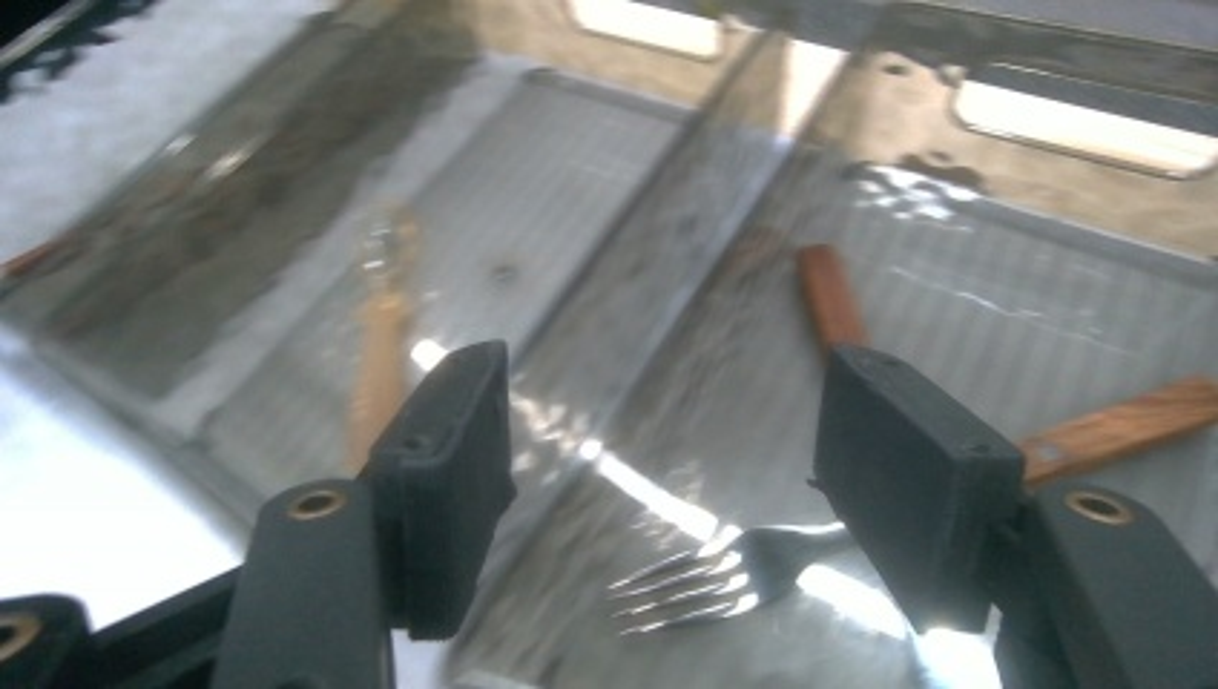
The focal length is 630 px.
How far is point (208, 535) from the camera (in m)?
0.239
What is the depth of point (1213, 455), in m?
0.199
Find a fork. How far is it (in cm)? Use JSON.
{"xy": [722, 581], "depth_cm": 20.3}
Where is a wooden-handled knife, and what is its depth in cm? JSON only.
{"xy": [1144, 423], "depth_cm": 20.5}
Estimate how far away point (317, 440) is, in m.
0.251
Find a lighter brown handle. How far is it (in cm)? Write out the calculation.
Location: (1081, 446)
Edge pixels: (1111, 408), (1128, 454)
Size in the image = √((1128 - 1111)² + (454 - 408)²) = 49 px
Real size ≈ 1.6 cm
Distance from the camera = focal length × real size / size in the image = 630 × 1.6 / 49 = 20.6 cm
